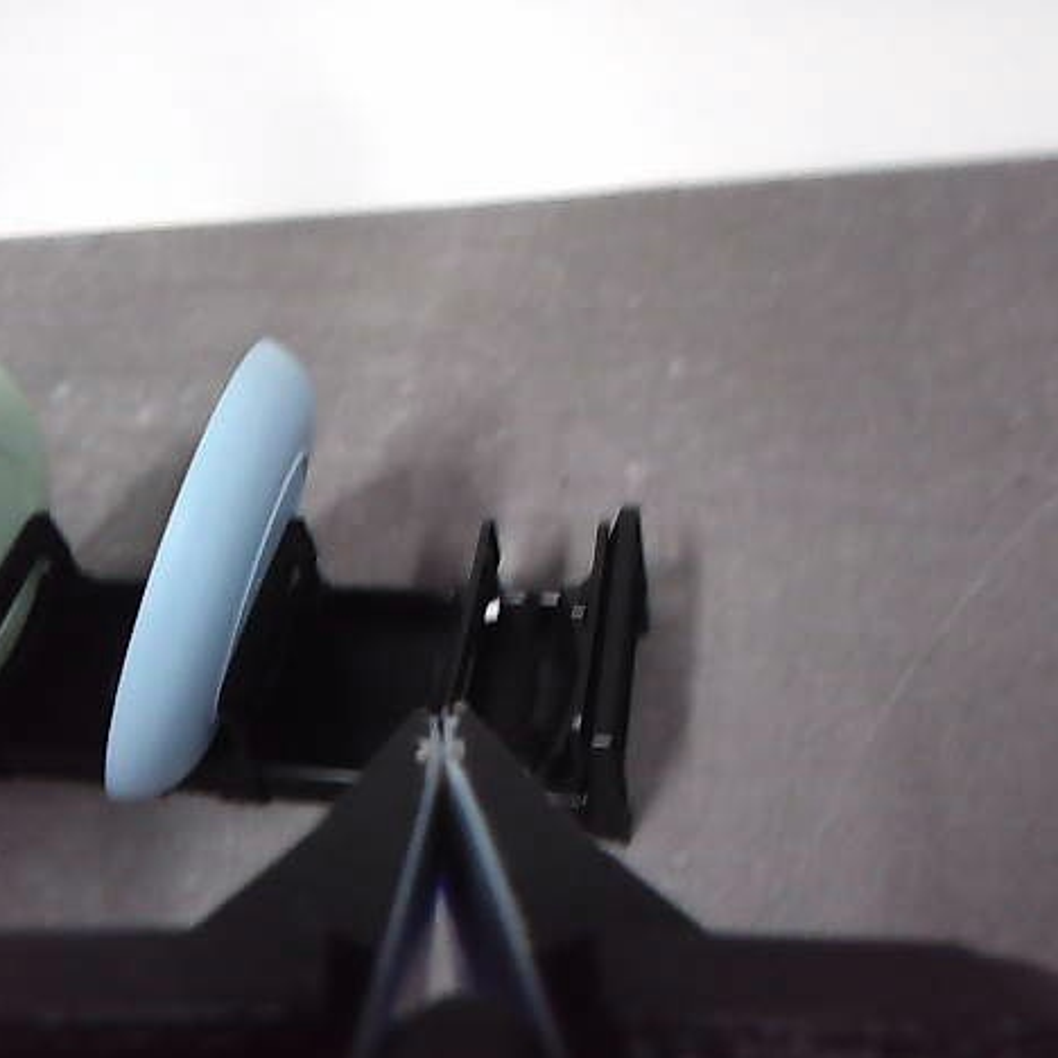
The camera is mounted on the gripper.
[request] The blue plate at pixel (240, 487) — how long is it?
Options: 32 cm | 19 cm
[reply] 19 cm
